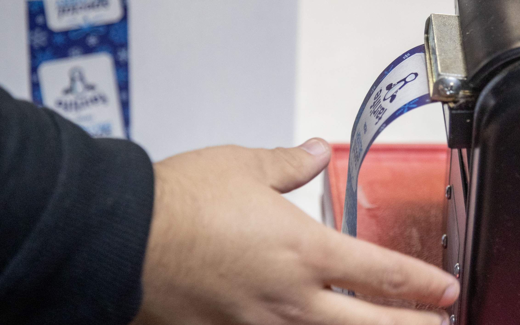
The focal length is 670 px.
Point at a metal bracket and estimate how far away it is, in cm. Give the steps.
Pixel: (445, 58)
Opposite edges: (439, 13), (450, 101)
Span in the image = sqrt((450 - 439)^2 + (101 - 13)^2) = 89 px
Actual span: about 5.8 cm
Depth = focal length * actual span / span in the image = 670 * 5.8 / 89 = 43.7 cm
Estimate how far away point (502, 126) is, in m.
0.403
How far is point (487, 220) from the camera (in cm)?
42.3
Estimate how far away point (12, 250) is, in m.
0.409
